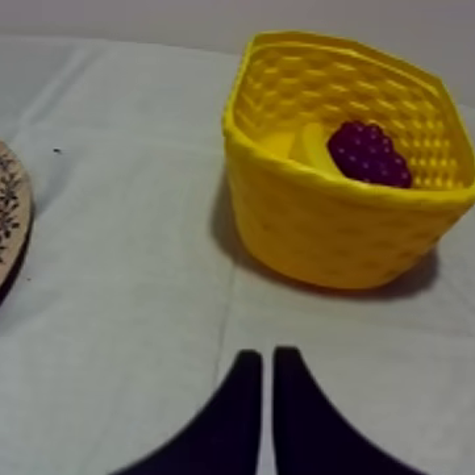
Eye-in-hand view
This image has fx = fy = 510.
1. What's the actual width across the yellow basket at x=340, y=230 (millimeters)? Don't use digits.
One hundred sixty-one millimetres
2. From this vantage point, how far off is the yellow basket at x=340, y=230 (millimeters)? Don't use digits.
Three hundred twelve millimetres
